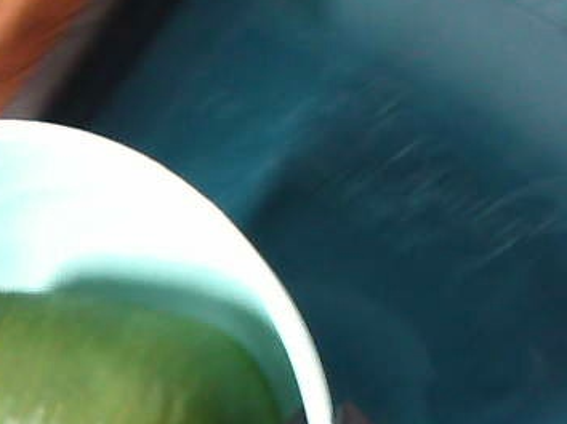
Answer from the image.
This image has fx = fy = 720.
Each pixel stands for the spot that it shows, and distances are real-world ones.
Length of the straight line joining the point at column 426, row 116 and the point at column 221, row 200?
7.7 cm
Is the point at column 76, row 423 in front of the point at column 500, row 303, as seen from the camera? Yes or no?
Yes
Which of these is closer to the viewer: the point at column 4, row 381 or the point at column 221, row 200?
The point at column 4, row 381
